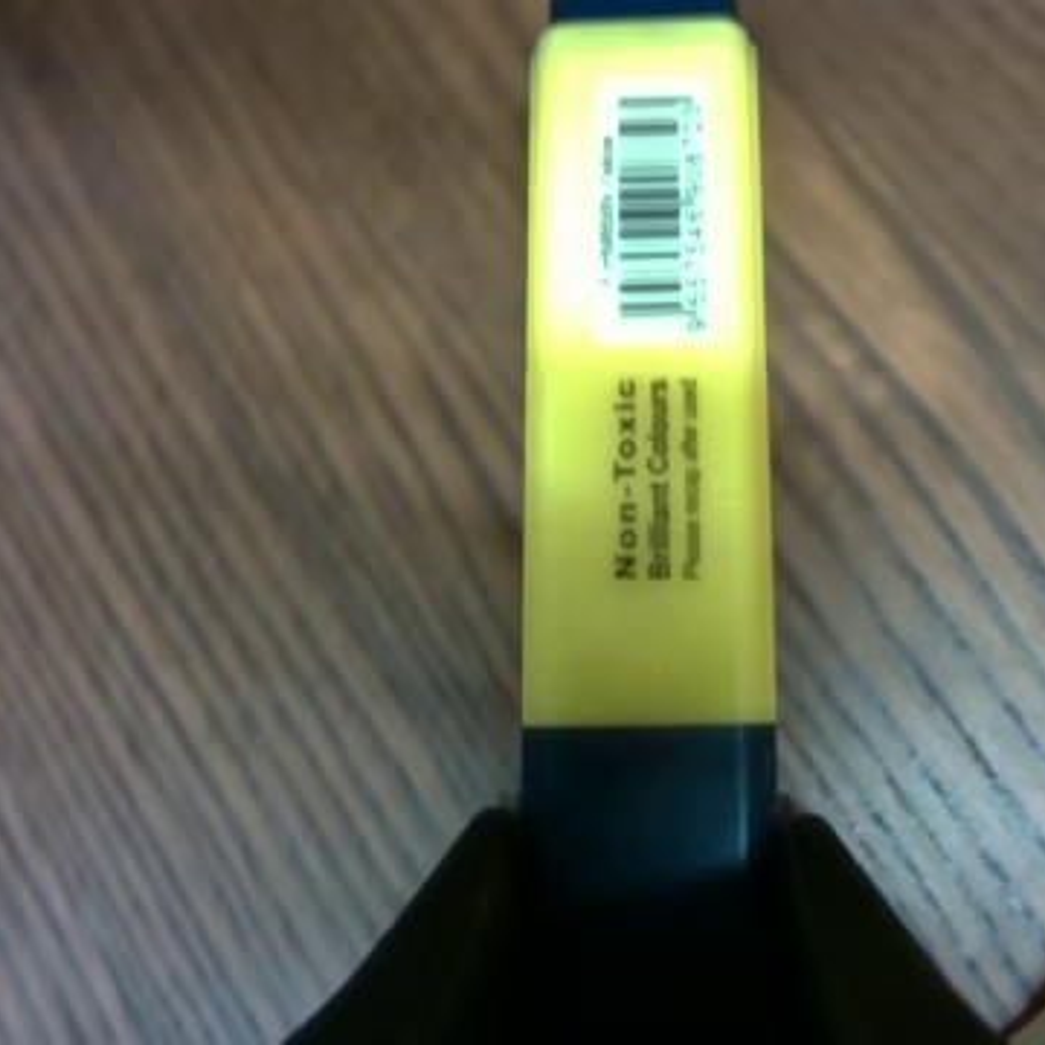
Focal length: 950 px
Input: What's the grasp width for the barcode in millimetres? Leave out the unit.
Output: 10
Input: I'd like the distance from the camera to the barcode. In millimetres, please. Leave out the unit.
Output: 98
